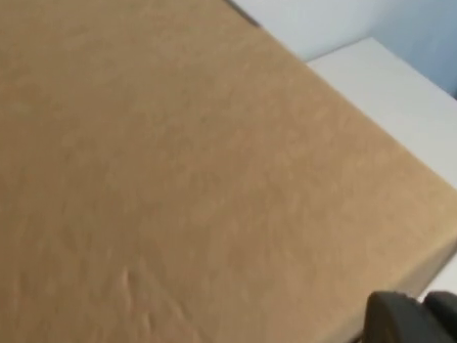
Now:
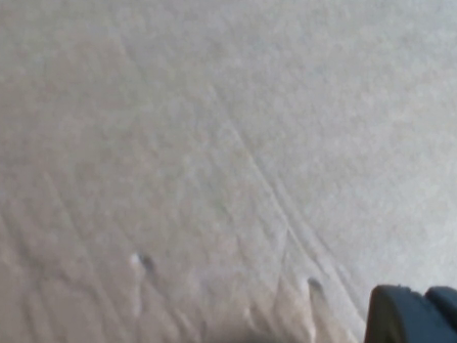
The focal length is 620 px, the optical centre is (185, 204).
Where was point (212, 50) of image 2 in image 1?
[63, 157]
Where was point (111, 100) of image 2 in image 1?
[4, 195]
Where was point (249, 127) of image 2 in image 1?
[87, 191]
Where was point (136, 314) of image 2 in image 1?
[19, 290]
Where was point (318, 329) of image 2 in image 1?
[127, 283]
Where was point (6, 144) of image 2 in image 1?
out of view
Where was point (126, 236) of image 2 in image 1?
[13, 256]
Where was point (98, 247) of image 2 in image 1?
out of view
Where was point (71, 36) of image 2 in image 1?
out of view
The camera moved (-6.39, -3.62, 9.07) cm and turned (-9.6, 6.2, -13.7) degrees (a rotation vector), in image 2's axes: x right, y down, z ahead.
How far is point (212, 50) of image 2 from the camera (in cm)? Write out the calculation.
Match in image 1: (63, 157)
Lens distortion: small
With the camera's turn undone = (63, 157) rotated by (9.6, -6.2, 13.7) degrees = (15, 10)
Disparity in x = 15 - 212 = -197 px
Pixels from centre = 15 - 185 = -170 px
Depth = (focal length * move right - pixels from centre * move ahead) / disparity = (620 * (-6.39) - (-170) * 9.07) / (-197) = (-3961.8 - (-1541.9)) / (-197) = -2419.9 / (-197) = 12.3 cm
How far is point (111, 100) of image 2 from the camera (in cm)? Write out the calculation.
Match in image 1: (4, 195)
Lens distortion: small
With the camera's turn undone = (4, 195) rotated by (9.6, -6.2, 13.7) degrees = (-55, 34)
Disparity in x = -55 - 111 = -166 px
Pixels from centre = -55 - 185 = -240 px
Depth = (focal length * move right - pixels from centre * move ahead) / disparity = (620 * (-6.39) - (-240) * 9.07) / (-166) = (-3961.8 - (-2176.8)) / (-166) = -1785 / (-166) = 10.8 cm
